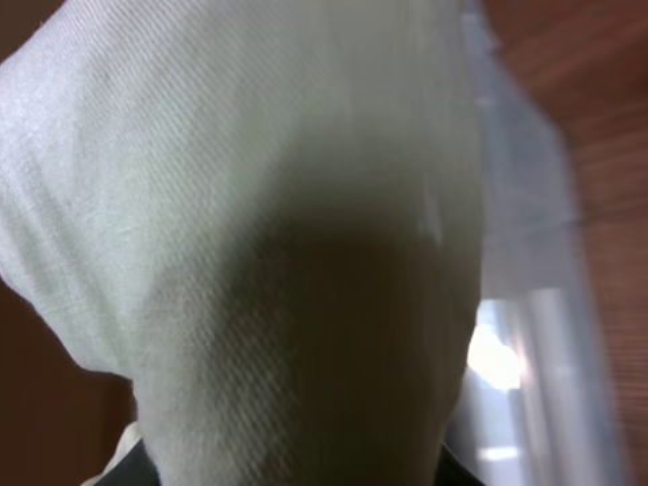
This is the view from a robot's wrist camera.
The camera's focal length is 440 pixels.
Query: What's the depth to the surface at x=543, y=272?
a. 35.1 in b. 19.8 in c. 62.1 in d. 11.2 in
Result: d
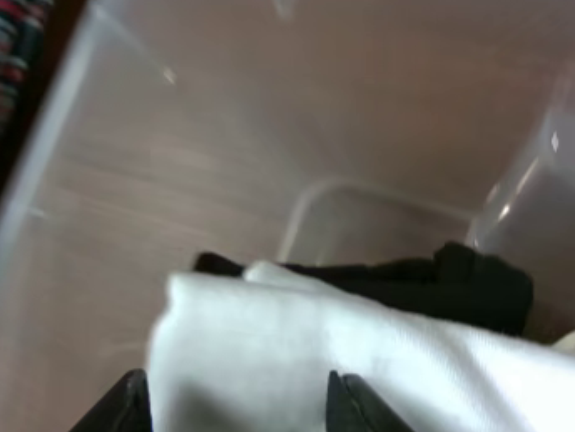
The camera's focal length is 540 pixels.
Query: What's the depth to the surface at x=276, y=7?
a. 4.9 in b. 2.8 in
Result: a
